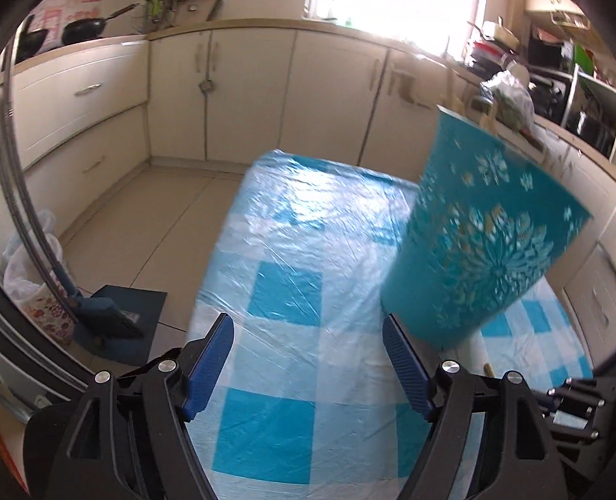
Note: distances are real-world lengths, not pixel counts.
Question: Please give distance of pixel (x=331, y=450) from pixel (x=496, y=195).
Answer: approx. 0.166 meters

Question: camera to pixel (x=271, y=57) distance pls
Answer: approx. 0.759 meters

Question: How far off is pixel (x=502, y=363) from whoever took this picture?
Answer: approx. 0.166 meters

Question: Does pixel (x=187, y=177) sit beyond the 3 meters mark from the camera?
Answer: no

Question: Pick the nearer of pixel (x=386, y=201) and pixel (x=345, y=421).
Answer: pixel (x=345, y=421)

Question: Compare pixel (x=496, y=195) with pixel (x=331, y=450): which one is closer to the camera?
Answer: pixel (x=496, y=195)

